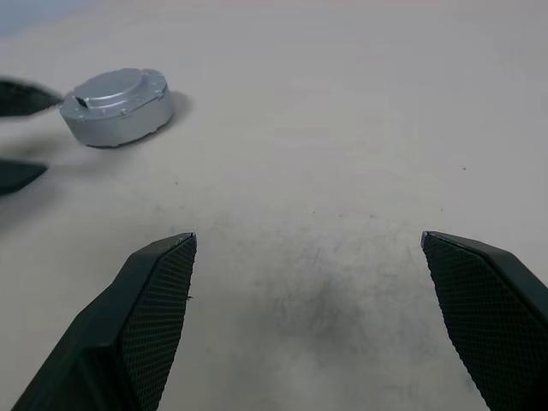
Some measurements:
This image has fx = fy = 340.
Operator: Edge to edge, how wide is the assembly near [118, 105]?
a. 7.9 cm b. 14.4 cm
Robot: a
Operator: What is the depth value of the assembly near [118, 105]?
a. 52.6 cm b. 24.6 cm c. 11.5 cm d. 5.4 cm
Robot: b
